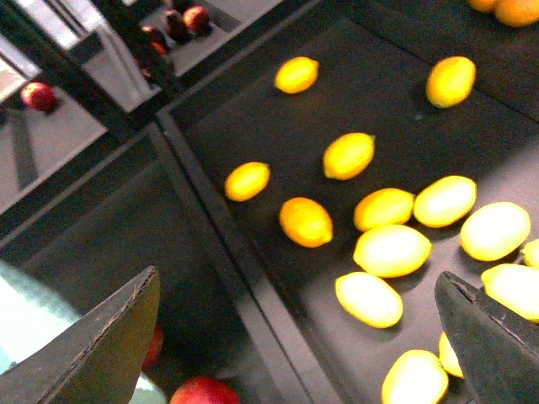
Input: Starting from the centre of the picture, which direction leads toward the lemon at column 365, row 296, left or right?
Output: Right
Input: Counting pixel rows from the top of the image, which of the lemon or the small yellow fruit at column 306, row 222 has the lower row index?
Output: The small yellow fruit
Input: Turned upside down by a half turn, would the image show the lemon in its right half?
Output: No
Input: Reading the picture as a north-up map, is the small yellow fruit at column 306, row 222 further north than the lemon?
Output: Yes
